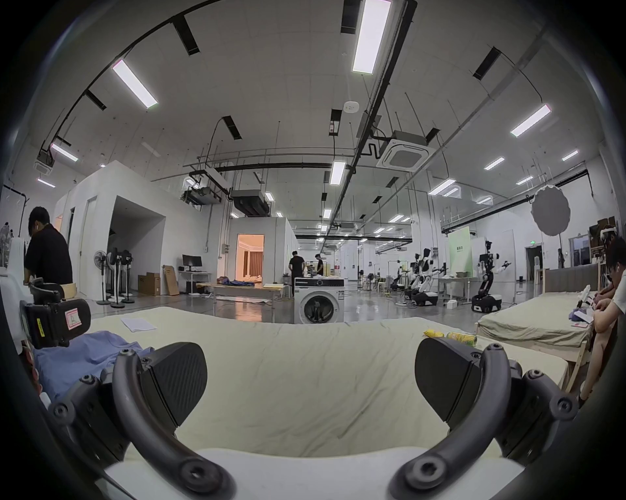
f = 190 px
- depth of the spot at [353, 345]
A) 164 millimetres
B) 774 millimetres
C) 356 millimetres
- B) 774 millimetres
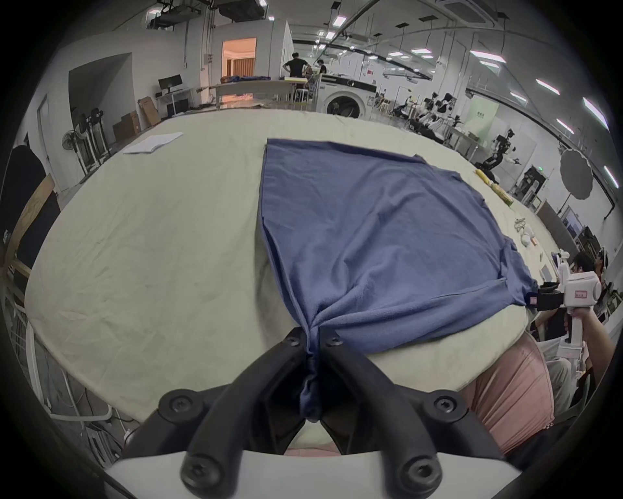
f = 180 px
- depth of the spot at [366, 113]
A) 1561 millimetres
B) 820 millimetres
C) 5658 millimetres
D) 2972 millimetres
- A) 1561 millimetres
